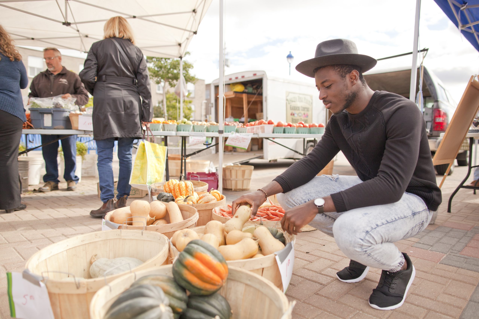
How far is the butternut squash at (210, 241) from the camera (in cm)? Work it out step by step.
Endpoints: (201, 237), (218, 246)
True size ≈ 12.1 cm
Size in the image = √((218 − 201)² + (246 − 237)²) = 19 px
Focal length ≈ 300 px
Distance = focal length × true size ÷ size in the image = 300 × 12.1 ÷ 19 = 191.1 cm
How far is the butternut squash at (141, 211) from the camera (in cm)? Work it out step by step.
Endpoints: (140, 200), (140, 226)
True size ≈ 21.2 cm
Size in the image = 226 − 200 = 26 px
Distance = focal length × true size ÷ size in the image = 300 × 21.2 ÷ 26 = 244.6 cm
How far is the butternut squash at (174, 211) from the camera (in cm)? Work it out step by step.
Endpoints: (171, 201), (177, 222)
True size ≈ 19.0 cm
Size in the image = √((177 − 171)² + (222 − 201)²) = 22 px
Distance = focal length × true size ÷ size in the image = 300 × 19.0 ÷ 22 = 259.1 cm
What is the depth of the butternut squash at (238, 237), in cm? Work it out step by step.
Endpoints: (226, 243), (252, 234)
True size ≈ 18.0 cm
Size in the image = √((252 − 226)² + (243 − 234)²) = 28 px
Distance = focal length × true size ÷ size in the image = 300 × 18.0 ÷ 28 = 192.9 cm
